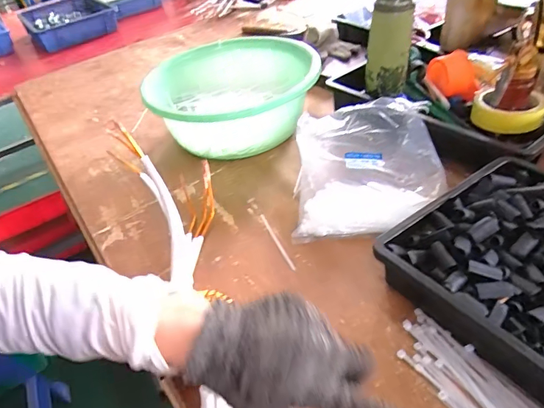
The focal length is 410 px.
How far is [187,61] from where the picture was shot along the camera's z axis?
0.826 meters

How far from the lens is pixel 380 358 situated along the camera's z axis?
425 millimetres

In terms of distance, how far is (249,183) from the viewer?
0.681 meters

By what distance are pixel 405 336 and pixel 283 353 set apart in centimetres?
21.6

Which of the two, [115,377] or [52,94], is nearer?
[52,94]

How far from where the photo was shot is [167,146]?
0.756 m

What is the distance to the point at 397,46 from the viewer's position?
67.9cm

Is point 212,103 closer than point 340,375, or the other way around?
point 340,375

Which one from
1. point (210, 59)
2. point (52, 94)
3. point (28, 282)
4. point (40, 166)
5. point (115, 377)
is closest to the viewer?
point (28, 282)

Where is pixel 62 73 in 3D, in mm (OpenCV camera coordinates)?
(-590, -368, 1119)

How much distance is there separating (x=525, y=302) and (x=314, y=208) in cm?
25.9

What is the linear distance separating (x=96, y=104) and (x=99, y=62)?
0.281m

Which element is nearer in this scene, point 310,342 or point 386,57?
point 310,342

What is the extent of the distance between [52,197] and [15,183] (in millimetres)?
653

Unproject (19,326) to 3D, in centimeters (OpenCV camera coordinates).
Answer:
(-19.0, 9.2, 29.7)

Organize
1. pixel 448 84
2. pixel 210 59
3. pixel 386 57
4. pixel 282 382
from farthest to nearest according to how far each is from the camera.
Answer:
pixel 210 59 → pixel 448 84 → pixel 386 57 → pixel 282 382

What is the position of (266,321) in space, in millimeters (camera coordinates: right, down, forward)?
(-4, 83, 290)

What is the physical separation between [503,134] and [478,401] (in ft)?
1.378

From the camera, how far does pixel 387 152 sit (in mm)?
612

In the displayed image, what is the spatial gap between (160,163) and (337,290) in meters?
0.401

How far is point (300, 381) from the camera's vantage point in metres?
0.262

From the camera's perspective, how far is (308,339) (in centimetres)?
28.2

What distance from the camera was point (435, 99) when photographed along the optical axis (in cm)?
75.8
